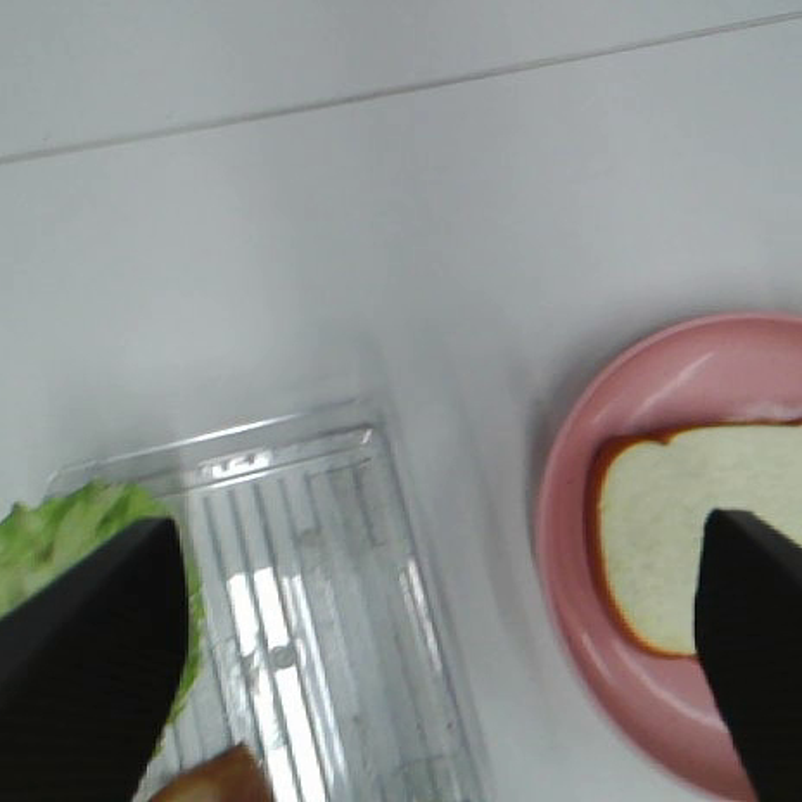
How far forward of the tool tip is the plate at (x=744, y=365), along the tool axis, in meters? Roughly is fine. about 0.26 m
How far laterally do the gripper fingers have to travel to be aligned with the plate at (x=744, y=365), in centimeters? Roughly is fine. right by 14 cm
